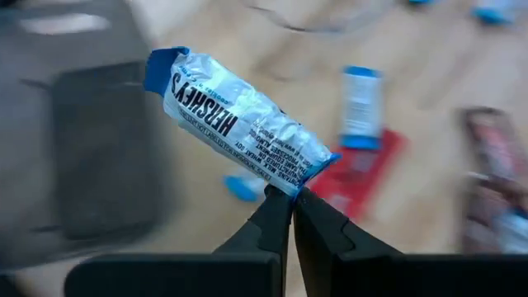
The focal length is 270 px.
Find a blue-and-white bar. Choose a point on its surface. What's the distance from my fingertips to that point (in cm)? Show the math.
Where the fingertips would meet: pixel (291, 197), depth ≈ 11.0 cm
Blue-and-white bar: pixel (235, 124), depth ≈ 9.6 cm
Forward = object depth - fingertip depth = 9.6 - 11.0 = -1.4 cm
Right of the fingertips ≈ -2.1 cm
Down from the fingertips ≈ -2.9 cm
Total distance = √(forward² + right² + down²) = √((-1.4)² + (-2.1)² + (-2.9)²) = 3.8 cm
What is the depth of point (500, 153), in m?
0.29
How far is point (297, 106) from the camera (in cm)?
29.2
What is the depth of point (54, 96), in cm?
27.8
